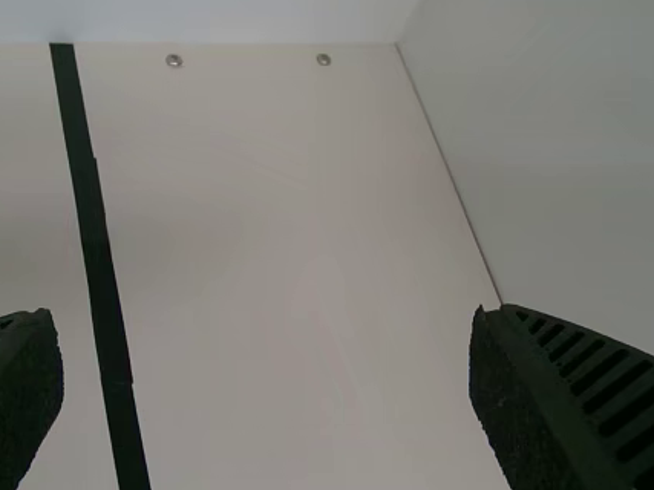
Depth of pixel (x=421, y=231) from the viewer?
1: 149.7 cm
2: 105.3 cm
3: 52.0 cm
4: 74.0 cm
3: 52.0 cm
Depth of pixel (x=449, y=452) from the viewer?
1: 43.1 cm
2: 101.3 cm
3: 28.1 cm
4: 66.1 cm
1: 43.1 cm
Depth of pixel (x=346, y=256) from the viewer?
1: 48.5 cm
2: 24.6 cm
1: 48.5 cm
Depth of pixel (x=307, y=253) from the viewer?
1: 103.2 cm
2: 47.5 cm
2: 47.5 cm
